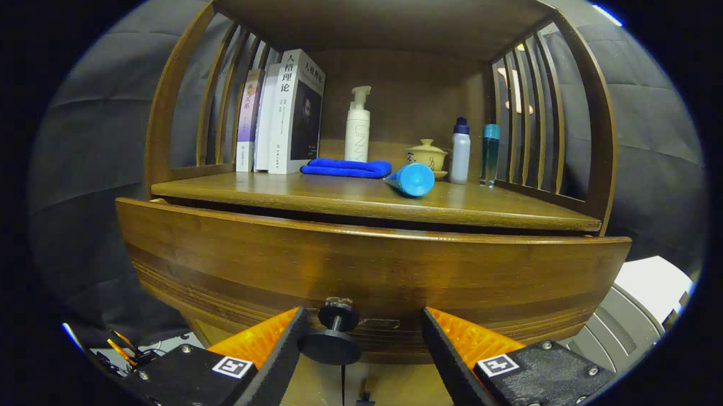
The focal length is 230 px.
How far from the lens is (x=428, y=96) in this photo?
1.582 feet

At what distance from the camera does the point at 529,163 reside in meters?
0.323

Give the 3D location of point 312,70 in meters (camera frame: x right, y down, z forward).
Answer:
(-0.099, -0.309, 0.396)

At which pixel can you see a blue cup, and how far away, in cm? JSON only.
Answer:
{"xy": [413, 179], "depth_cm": 20.6}

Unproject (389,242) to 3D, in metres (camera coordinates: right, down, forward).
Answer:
(0.016, 0.026, 0.133)

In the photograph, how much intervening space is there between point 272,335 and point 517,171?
46.6 centimetres

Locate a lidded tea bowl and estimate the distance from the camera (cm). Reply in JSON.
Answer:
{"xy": [427, 155], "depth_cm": 39.4}

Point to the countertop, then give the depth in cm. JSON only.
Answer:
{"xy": [357, 198], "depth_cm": 20.1}

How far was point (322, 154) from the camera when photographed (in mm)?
535

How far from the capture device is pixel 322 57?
484 millimetres

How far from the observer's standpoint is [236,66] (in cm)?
31.3

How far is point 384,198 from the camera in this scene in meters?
0.208

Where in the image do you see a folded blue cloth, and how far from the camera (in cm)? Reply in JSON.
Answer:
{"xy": [346, 168], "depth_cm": 38.4}

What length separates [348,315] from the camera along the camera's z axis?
0.135 metres

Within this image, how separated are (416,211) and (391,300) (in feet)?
0.267

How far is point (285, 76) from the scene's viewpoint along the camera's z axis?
1.093 ft

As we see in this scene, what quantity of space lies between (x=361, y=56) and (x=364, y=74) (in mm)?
68

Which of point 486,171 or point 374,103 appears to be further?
point 374,103

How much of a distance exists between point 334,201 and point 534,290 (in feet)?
0.602

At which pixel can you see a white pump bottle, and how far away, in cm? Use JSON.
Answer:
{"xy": [357, 126], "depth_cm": 41.4}

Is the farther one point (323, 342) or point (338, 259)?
point (338, 259)
